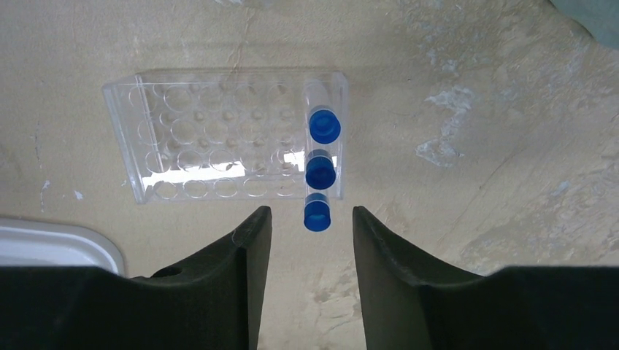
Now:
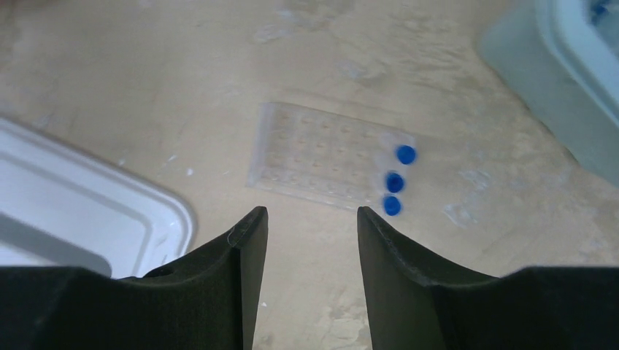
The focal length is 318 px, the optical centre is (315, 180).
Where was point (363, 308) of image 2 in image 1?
[351, 284]
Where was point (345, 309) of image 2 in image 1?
[330, 290]
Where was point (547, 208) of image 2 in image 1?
[554, 114]
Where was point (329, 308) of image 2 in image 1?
[312, 294]
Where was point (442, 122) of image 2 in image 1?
[388, 32]
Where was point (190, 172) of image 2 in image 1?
[79, 195]
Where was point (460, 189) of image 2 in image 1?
[435, 120]
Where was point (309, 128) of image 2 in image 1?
[204, 96]
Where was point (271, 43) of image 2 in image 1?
out of view
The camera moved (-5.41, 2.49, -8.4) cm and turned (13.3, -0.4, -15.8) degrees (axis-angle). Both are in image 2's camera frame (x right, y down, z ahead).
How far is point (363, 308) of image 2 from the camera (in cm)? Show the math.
In image 1: (351, 284)
Lens distortion: small
Corrected for the turn = (351, 284) rotated by (-13.3, 0.4, 15.8) degrees = (313, 381)
Parallax in y = 381 - 308 = 73 px
Pixels from centre = 381 - 180 = 201 px
Depth = (focal length · move down - pixels from centre · move ahead) / parallax = (318 · 2.49 - 201 · (-8.4)) / 73 = (791.82 - (-1688.4)) / 73 = 2480.22 / 73 = 34.0 cm
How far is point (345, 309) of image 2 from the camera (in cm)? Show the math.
In image 1: (330, 290)
Lens distortion: small
Corrected for the turn = (330, 290) rotated by (-13.3, 0.4, 15.8) degrees = (289, 381)
Parallax in y = 381 - 309 = 72 px
Pixels from centre = 381 - 180 = 201 px
Depth = (focal length · move down - pixels from centre · move ahead) / parallax = (318 · 2.49 - 201 · (-8.4)) / 72 = (791.82 - (-1688.4)) / 72 = 2480.22 / 72 = 34.4 cm
